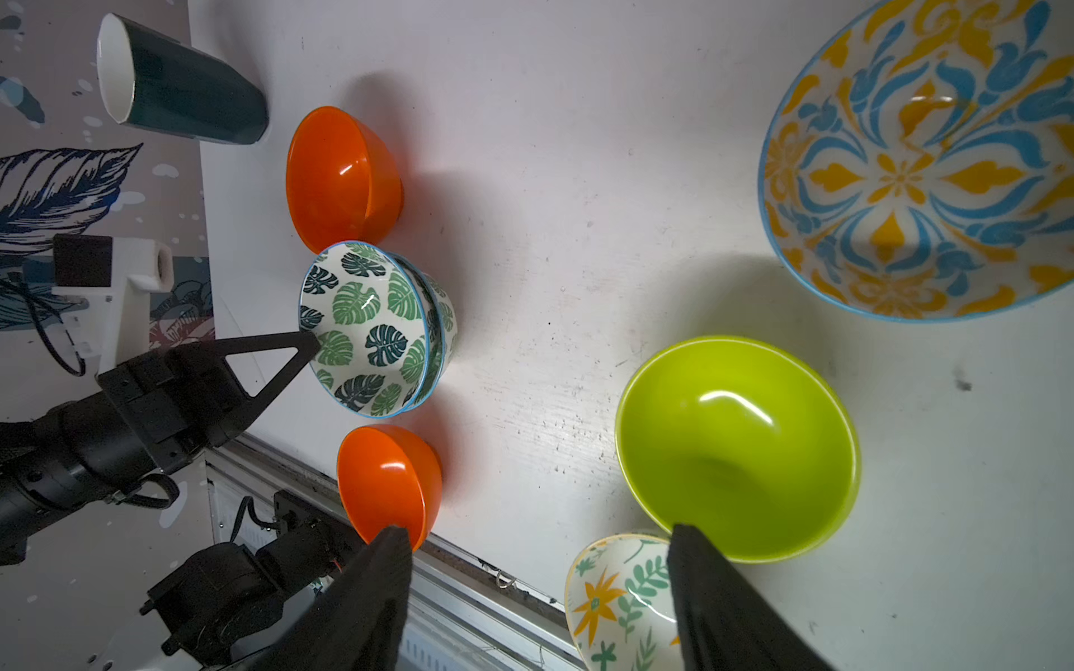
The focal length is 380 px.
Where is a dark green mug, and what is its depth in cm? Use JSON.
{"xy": [169, 89], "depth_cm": 34.0}
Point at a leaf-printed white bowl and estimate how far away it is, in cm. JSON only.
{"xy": [359, 299], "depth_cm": 29.8}
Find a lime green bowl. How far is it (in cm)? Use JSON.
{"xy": [736, 441], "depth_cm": 22.8}
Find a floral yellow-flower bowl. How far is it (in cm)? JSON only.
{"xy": [915, 180], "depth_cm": 18.1}
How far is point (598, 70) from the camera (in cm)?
24.8
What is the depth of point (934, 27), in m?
0.15
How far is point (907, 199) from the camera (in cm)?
18.3
